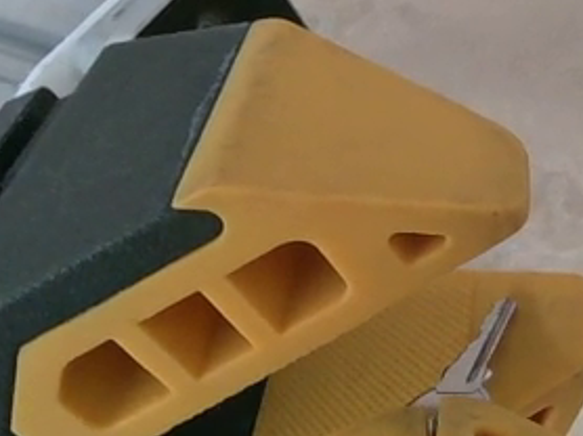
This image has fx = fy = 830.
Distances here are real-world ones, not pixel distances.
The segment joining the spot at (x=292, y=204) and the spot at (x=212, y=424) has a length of 68 mm.
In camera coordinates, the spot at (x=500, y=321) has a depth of 120 mm.
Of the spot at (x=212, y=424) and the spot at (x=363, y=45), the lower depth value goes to the spot at (x=212, y=424).
